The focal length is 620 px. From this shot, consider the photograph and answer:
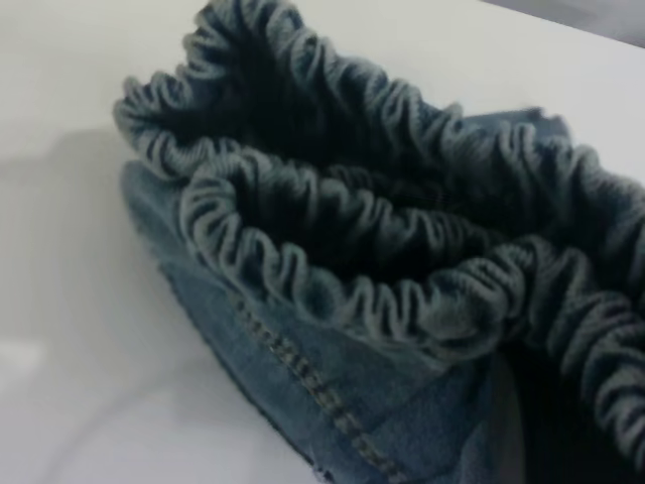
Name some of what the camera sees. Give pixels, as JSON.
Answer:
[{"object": "waistband", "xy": [403, 304]}]

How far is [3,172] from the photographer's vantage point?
12.20 inches

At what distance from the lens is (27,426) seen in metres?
0.283

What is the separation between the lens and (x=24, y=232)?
305 millimetres

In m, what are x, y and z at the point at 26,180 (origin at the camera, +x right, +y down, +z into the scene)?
(-0.151, -0.034, 0.312)

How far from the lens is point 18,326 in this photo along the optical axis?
0.293 meters

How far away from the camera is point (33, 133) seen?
1.047ft

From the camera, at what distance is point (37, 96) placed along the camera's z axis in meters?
0.325

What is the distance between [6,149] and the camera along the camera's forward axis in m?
0.313

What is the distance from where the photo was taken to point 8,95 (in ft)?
1.052
